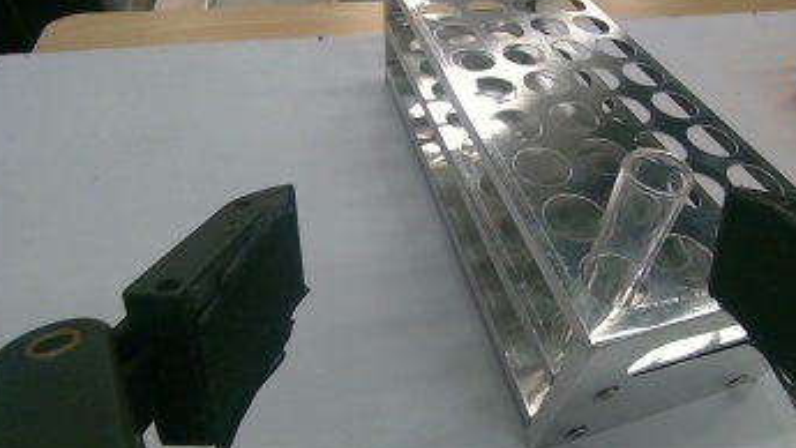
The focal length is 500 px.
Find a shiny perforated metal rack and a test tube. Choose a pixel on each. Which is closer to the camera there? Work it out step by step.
Shiny perforated metal rack: pixel (534, 93), depth ~ 19.7 cm
Test tube: pixel (654, 185), depth ~ 11.8 cm
Depths: 11.8 < 19.7
Answer: test tube
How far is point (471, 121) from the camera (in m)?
0.181
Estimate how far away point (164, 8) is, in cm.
179.9
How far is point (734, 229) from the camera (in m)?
0.091
